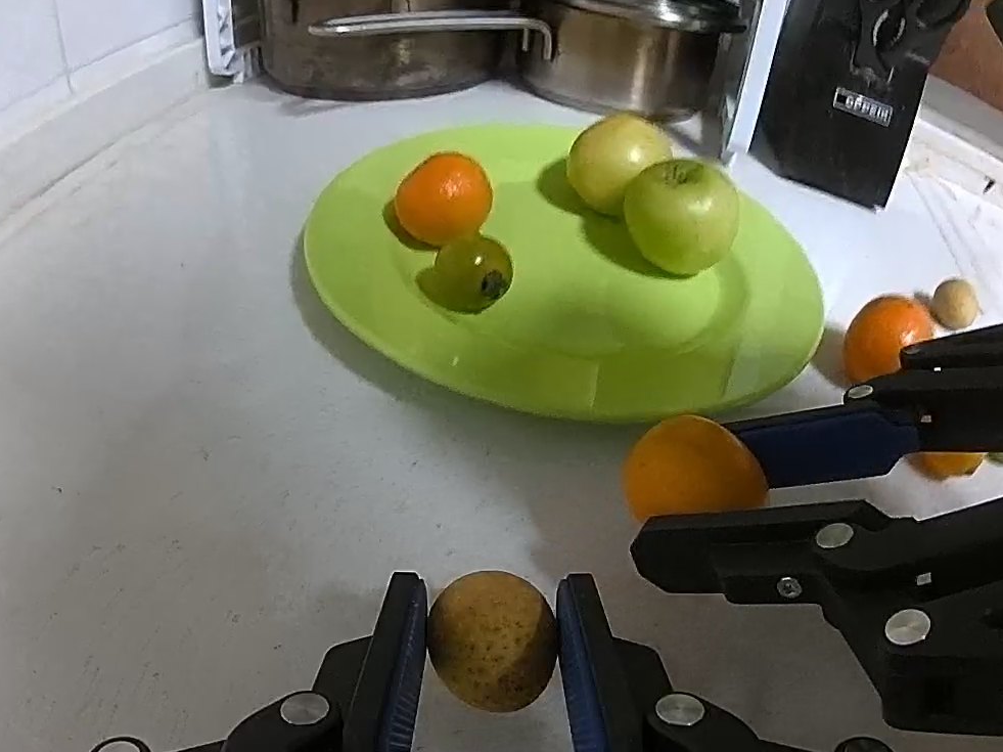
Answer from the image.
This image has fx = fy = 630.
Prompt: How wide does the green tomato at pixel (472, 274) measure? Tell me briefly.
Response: About 2.9 centimeters.

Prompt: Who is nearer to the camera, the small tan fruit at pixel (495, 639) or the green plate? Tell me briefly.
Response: Should be the small tan fruit.

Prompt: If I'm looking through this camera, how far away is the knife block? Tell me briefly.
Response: 32.8 centimeters from the camera.

